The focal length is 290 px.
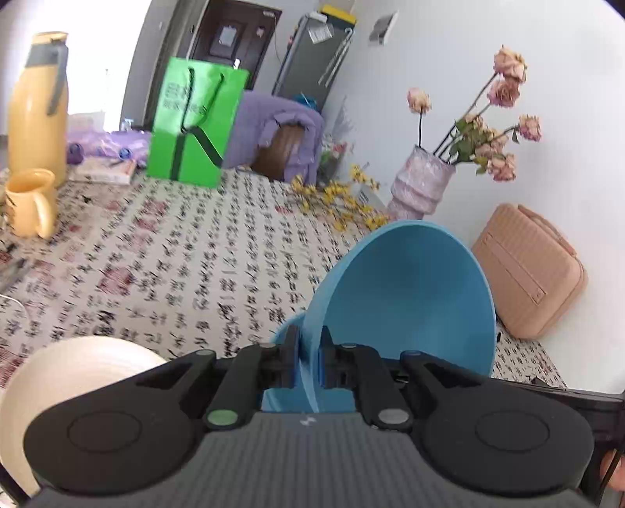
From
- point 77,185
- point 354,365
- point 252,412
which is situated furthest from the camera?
point 77,185

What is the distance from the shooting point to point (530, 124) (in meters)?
0.482

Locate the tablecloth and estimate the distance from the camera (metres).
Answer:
[188, 250], 0.413 metres

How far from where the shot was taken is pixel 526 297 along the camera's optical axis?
0.504 meters

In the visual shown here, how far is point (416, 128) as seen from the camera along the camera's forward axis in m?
1.306

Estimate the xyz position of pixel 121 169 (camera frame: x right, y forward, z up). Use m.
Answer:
(-0.391, 0.496, 0.191)

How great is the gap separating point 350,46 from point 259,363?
125.22 inches

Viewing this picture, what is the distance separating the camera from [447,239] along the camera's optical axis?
6.81 inches

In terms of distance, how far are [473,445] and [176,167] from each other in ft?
2.133

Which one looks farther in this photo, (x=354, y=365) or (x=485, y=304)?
(x=485, y=304)

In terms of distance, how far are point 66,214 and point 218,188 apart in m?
0.336

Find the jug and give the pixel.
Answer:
[37,106]

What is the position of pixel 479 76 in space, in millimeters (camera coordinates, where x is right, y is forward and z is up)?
(711, 884, 769)

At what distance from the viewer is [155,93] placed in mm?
2869

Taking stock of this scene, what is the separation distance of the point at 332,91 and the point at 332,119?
0.453 m

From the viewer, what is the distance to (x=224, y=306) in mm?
354

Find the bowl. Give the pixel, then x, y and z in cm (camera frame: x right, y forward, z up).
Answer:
(410, 297), at (7.3, 20.1, -2.7)

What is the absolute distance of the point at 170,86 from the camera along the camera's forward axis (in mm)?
457

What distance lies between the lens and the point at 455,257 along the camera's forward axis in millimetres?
179

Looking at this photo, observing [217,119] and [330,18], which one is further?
[330,18]

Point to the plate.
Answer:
(70, 364)
